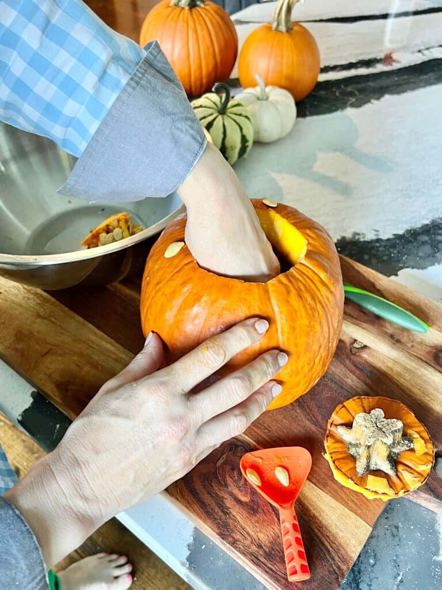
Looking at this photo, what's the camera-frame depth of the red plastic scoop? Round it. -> 67 centimeters.
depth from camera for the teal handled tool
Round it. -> 79 centimeters.
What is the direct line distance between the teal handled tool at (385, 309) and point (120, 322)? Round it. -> 31 centimeters.
